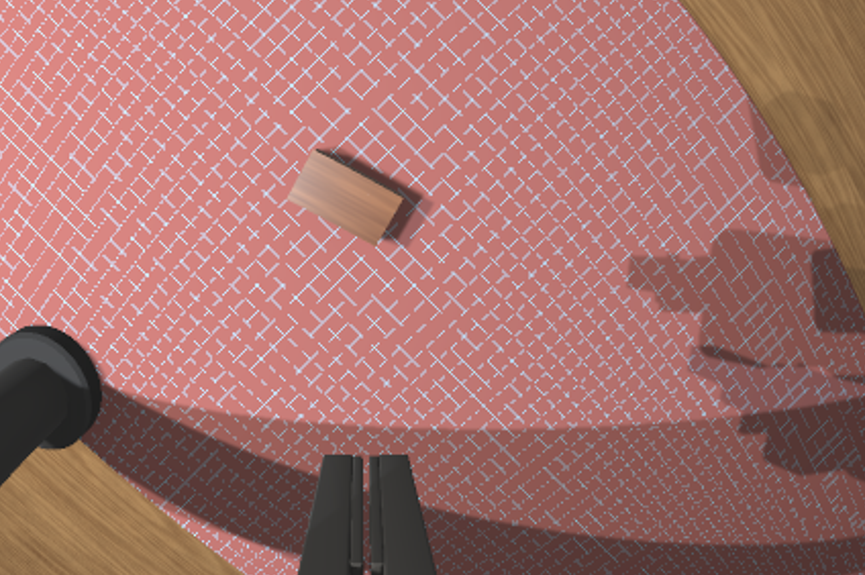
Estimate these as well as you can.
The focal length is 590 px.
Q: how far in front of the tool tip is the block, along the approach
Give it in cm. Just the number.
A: 23.3
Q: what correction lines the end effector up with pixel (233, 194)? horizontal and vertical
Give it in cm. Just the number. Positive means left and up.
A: (+7.8, +3.0)
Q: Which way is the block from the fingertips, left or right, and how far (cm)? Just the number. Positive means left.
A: +1.0
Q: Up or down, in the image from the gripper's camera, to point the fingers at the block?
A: up
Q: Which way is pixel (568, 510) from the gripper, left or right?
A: right
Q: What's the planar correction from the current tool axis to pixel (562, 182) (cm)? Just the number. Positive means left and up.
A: (-11.9, +4.0)
